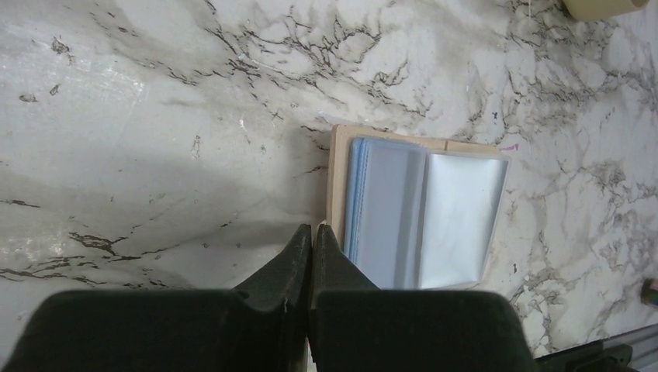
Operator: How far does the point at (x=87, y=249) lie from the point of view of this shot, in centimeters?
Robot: 12.5 centimeters
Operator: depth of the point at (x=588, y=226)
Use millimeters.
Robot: 368 millimeters
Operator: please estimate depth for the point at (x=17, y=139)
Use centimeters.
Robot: 11.1 centimeters
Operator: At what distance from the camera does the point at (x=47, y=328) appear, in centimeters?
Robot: 3.1 centimeters
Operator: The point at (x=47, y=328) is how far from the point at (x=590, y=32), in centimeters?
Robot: 42.9 centimeters
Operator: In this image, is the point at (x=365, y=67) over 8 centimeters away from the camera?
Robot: yes
